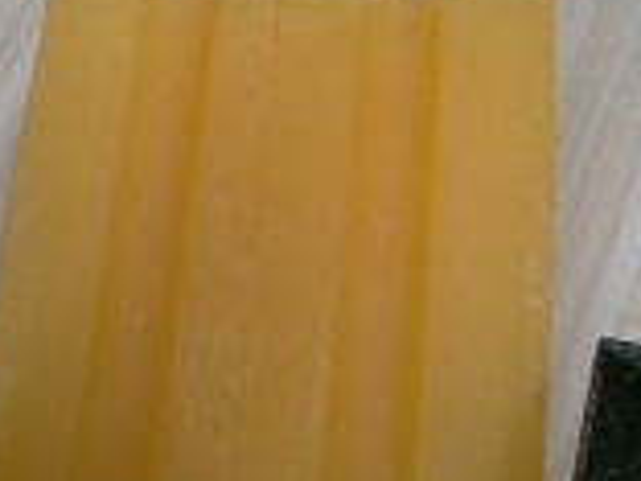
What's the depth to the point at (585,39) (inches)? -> Close to 6.4 in.
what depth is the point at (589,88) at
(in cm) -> 15.9 cm from the camera.
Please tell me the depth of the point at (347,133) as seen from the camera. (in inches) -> Roughly 4.7 in.
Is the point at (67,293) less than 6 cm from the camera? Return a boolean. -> false
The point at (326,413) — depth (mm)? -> It's about 106 mm away.
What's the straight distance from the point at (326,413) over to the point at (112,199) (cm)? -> approx 3.9 cm
